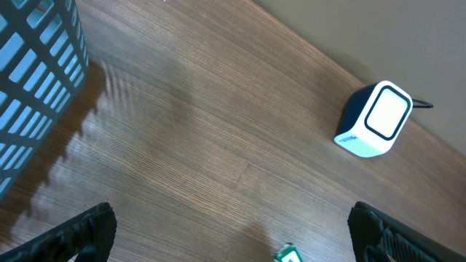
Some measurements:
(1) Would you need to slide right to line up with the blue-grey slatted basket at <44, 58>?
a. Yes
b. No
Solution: b. No
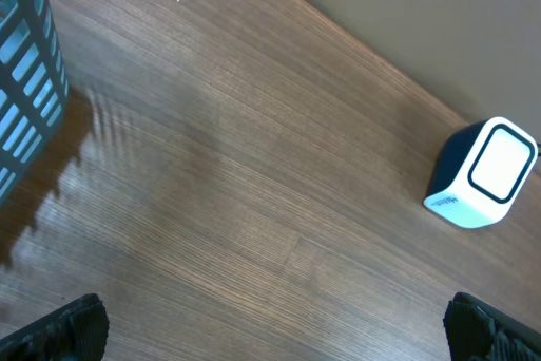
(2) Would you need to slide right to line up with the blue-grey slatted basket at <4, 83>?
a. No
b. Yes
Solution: a. No
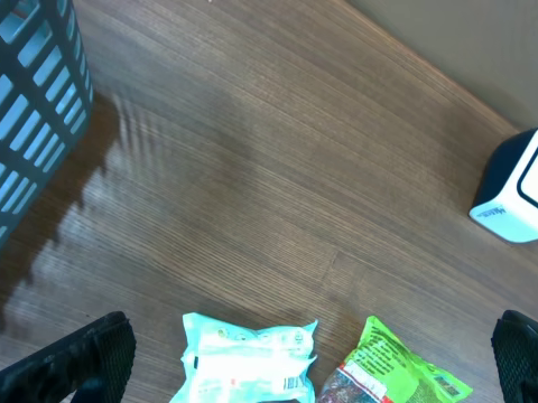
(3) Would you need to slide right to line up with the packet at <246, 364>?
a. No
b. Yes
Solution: a. No
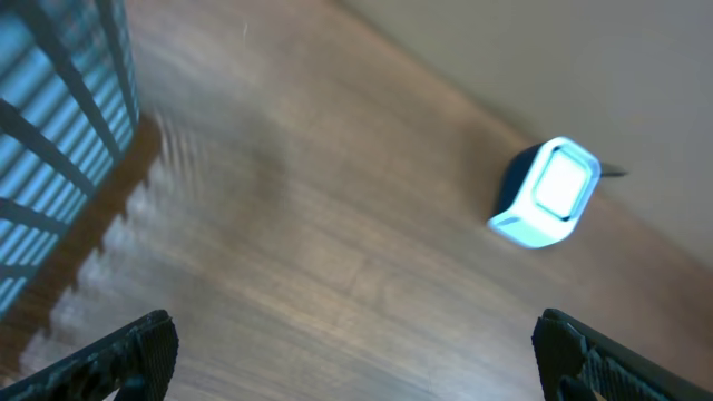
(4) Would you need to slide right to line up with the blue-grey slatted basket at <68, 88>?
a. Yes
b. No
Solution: b. No
